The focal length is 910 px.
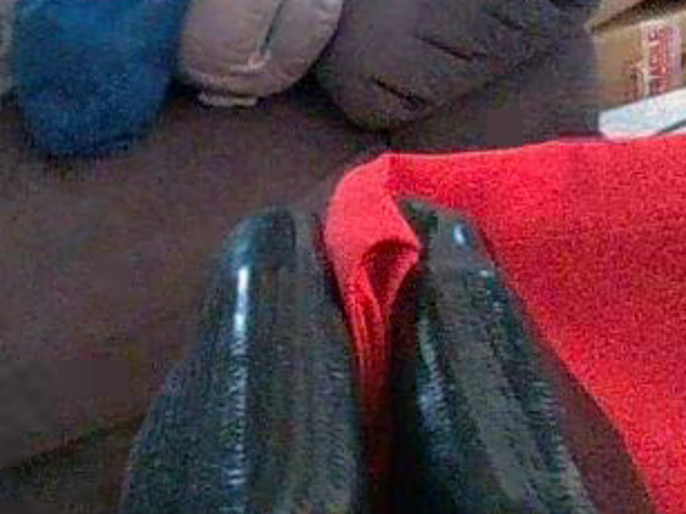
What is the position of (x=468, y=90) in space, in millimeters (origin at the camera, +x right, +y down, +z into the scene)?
(107, -144, 782)

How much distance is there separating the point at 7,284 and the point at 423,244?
2.426 feet

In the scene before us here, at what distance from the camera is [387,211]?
85 millimetres

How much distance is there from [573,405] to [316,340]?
1.9 cm

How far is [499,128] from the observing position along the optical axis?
2.712 feet

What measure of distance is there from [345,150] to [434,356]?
74.6 cm

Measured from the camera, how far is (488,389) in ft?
0.216

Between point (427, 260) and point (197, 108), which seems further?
point (197, 108)

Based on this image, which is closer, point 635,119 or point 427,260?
point 427,260

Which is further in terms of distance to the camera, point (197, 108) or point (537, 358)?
point (197, 108)

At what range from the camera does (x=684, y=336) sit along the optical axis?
10.5 centimetres

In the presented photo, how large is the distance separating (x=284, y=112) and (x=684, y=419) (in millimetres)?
759

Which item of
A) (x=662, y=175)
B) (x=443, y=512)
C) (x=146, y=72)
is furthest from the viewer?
(x=146, y=72)

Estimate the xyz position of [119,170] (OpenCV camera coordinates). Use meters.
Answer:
(-0.203, -0.077, 0.804)

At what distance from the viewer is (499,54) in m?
0.767

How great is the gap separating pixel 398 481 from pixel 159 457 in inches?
0.72

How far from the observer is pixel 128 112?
80.2 centimetres

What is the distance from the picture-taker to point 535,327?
74 millimetres

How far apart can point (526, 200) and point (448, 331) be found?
3.8 cm

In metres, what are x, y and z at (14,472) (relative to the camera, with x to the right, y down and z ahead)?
(-0.304, 0.199, 0.831)

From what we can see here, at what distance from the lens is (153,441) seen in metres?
0.065

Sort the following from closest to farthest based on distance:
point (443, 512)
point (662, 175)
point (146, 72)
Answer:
point (443, 512) < point (662, 175) < point (146, 72)

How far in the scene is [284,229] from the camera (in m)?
0.079
